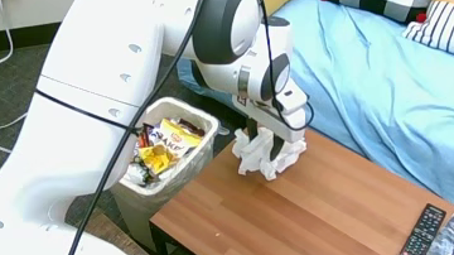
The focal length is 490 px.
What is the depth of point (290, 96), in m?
1.023
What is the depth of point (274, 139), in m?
1.117
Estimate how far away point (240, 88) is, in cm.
93.3
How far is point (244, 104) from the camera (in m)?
1.141
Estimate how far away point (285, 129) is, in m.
1.056
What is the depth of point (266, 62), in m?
0.907
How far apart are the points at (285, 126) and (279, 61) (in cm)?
18.1
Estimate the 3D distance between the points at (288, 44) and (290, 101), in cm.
11.7
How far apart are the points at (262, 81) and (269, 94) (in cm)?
3.1
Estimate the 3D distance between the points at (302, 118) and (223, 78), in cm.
20.9
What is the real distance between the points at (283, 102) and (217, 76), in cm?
16.0
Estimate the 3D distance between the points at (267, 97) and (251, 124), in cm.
23.6
